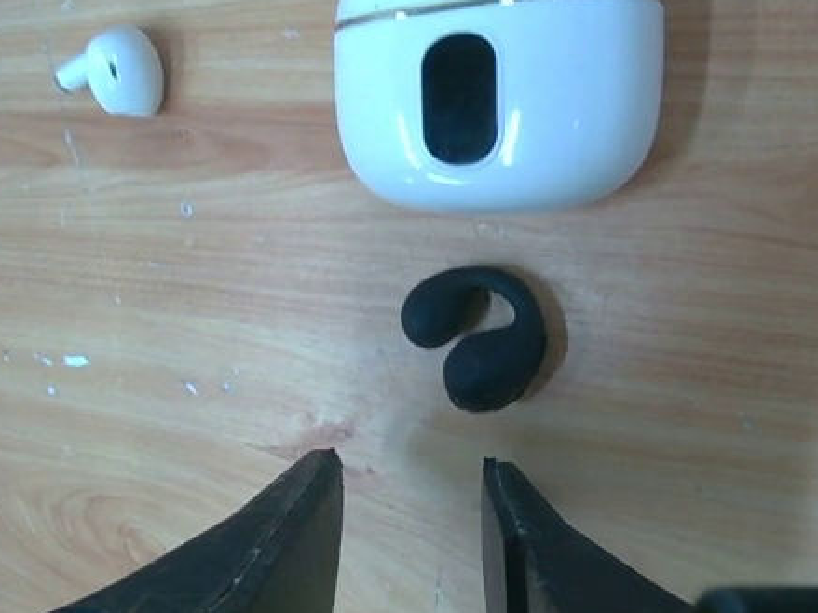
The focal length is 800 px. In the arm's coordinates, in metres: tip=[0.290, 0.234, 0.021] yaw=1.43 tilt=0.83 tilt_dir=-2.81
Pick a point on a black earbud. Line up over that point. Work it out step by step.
Black earbud: pixel (496, 362)
Spot straight below the gripper: (434, 461)
Gap right in the picture ≈ 0.017 m
Gap up in the picture ≈ 0.022 m
Picture right, in the arm's axes = (cos(yaw), sin(yaw)) = (cos(1.43), sin(1.43)) = (0.140, 0.990)
Picture up, in the arm's axes = (-sin(yaw), cos(yaw)) = (-0.990, 0.140)
Move = gap right × picture right + gap up × picture up = 0.017 × (0.140, 0.990) + 0.022 × (-0.990, 0.140) = (-0.019, 0.020) m
Target = tip + move = (0.290, 0.234) + (-0.019, 0.020) = (0.271, 0.254) m
Length of the move = √((-0.019)² + 0.020²) = 0.028 m
Lined up to begin with (within 0.02 m)? 0.028 ≥ 0.02, so no
